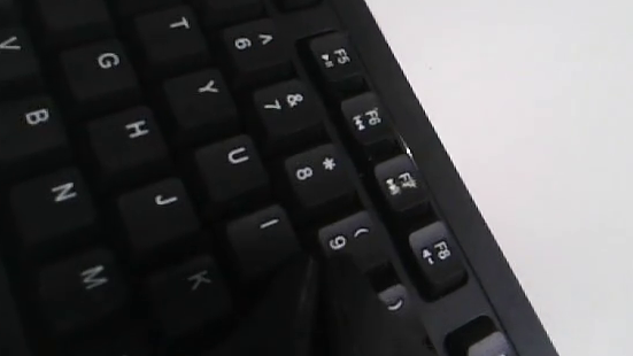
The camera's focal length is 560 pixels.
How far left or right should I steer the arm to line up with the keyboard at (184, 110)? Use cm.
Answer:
3.2 centimetres left.
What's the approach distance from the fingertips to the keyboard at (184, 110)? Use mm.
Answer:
Roughly 31 millimetres.
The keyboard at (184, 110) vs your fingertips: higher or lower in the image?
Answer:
Higher.
